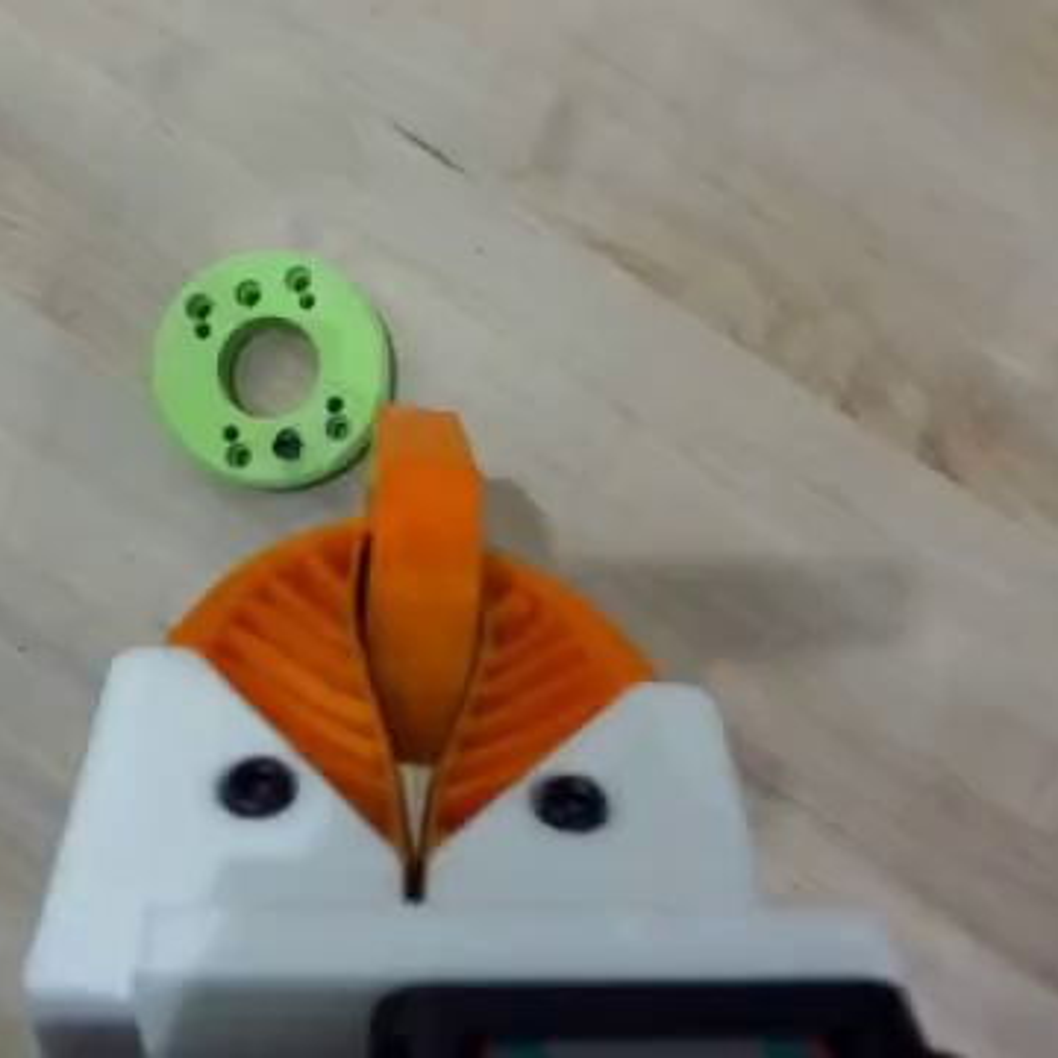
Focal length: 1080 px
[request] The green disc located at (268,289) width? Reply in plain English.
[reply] I'd say 8.7 cm.
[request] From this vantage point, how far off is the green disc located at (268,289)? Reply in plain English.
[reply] About 39.6 cm from the camera.
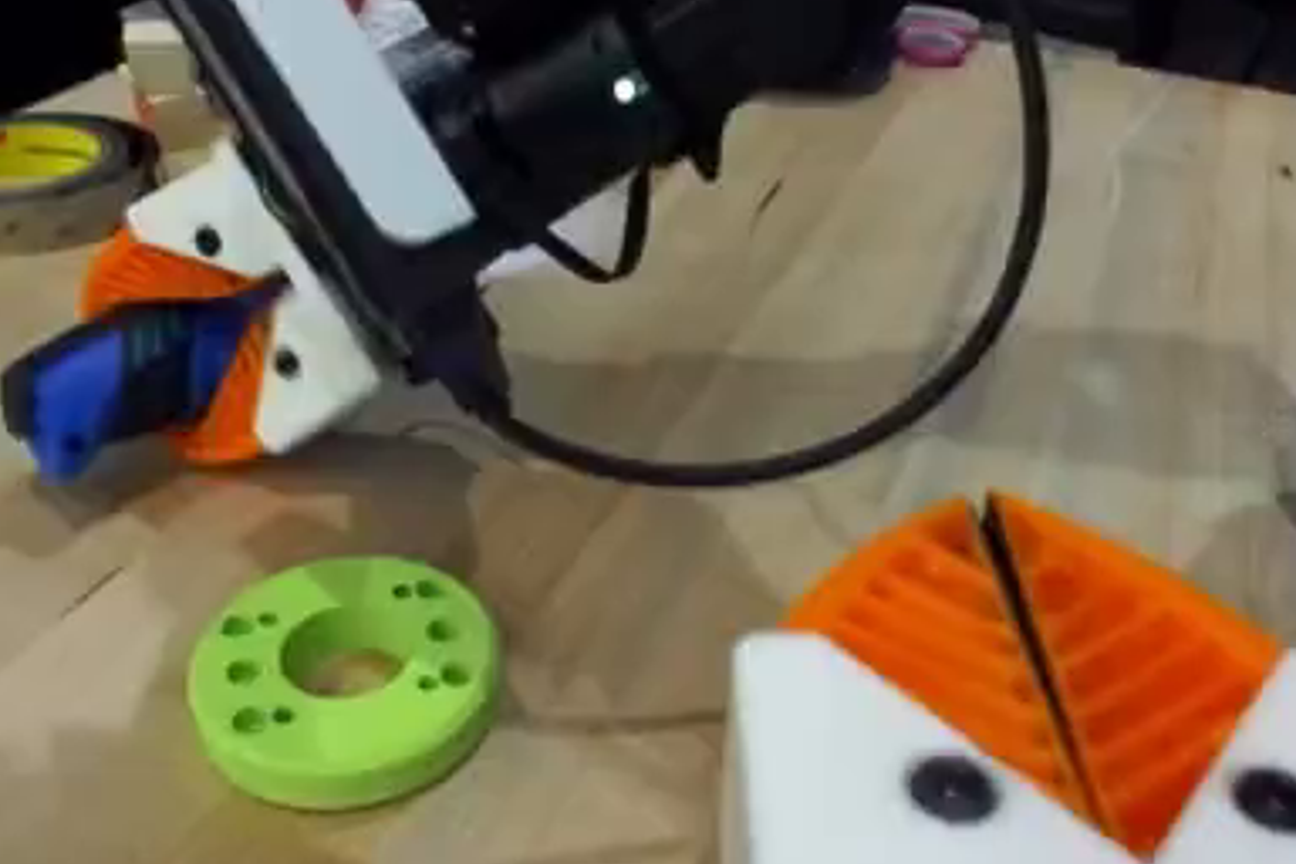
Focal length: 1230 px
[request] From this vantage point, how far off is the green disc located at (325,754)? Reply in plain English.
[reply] About 33.1 cm from the camera.
